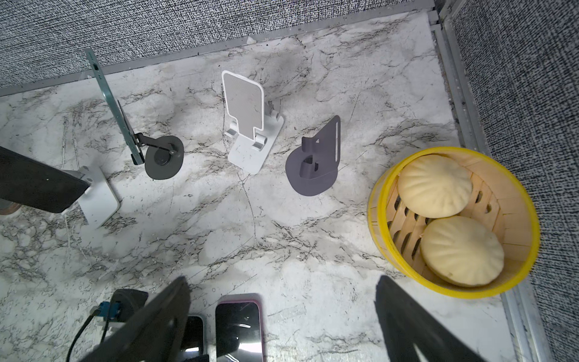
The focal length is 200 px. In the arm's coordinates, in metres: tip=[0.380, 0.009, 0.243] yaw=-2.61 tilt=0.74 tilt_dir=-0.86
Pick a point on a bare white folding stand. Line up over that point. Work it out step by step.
Bare white folding stand: pixel (247, 125)
Spot straight below the gripper: (302, 249)
Offset right in the picture ≈ -0.074 m
Offset up in the picture ≈ 0.170 m
Picture right, in the arm's axes = (cos(yaw), sin(yaw)) = (cos(-2.61), sin(-2.61)) = (-0.862, -0.507)
Picture up, in the arm's axes = (-sin(yaw), cos(yaw)) = (0.507, -0.862)
Move = offset right × picture right + offset up × picture up = -0.074 × (-0.862, -0.507) + 0.170 × (0.507, -0.862) = (0.150, -0.109) m
Goal = tip + move = (0.380, 0.009) + (0.150, -0.109) = (0.530, -0.100) m
Length of the move = √(0.150² + (-0.109)²) = 0.185 m
Already lined up (within 0.02 m)? 0.185 ≥ 0.02, so no
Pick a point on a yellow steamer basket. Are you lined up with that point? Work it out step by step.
Yellow steamer basket: pixel (376, 204)
Spot straight below the gripper: (302, 249)
Offset right in the picture ≈ 0.101 m
Offset up in the picture ≈ 0.057 m
Picture right, in the arm's axes = (cos(yaw), sin(yaw)) = (cos(-2.61), sin(-2.61)) = (-0.862, -0.507)
Picture up, in the arm's axes = (-sin(yaw), cos(yaw)) = (0.507, -0.862)
Move = offset right × picture right + offset up × picture up = 0.101 × (-0.862, -0.507) + 0.057 × (0.507, -0.862) = (-0.058, -0.100) m
Goal = tip + move = (0.380, 0.009) + (-0.058, -0.100) = (0.322, -0.091) m
Length of the move = √((-0.058)² + (-0.100)²) = 0.116 m
Lined up (within 0.02 m)? 0.116 ≥ 0.02, so no
